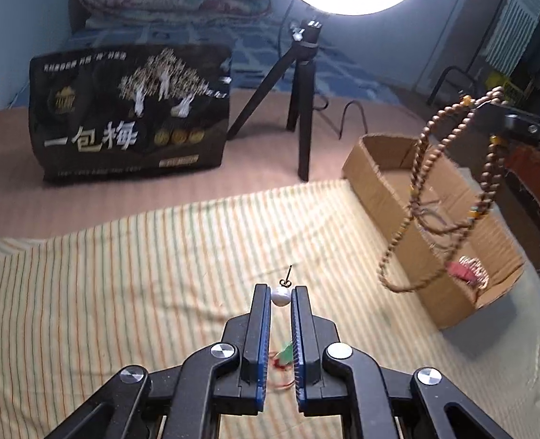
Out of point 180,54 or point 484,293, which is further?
point 484,293

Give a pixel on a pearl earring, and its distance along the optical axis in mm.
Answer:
(279, 296), 118 mm

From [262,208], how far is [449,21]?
2225 millimetres

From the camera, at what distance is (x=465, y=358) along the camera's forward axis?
0.249m

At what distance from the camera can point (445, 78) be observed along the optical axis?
5.173ft

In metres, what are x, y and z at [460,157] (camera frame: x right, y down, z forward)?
(1.060, -0.346, 1.355)

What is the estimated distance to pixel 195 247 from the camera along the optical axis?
0.277 m

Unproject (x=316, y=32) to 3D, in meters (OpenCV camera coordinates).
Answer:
(0.052, -0.215, 0.282)

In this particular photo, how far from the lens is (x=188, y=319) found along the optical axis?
0.755 ft

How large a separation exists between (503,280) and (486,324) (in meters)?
0.076

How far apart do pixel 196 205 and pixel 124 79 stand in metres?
0.160

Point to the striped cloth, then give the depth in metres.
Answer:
[87, 300], 0.214 metres

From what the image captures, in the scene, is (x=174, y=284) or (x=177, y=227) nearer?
(x=174, y=284)

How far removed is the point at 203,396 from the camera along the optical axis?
0.198 feet

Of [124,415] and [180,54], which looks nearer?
[124,415]

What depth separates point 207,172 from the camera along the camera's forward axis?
0.354 metres

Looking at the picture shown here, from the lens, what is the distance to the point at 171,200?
1.018ft

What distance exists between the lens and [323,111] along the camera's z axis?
0.530 metres

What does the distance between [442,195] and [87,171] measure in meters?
0.500
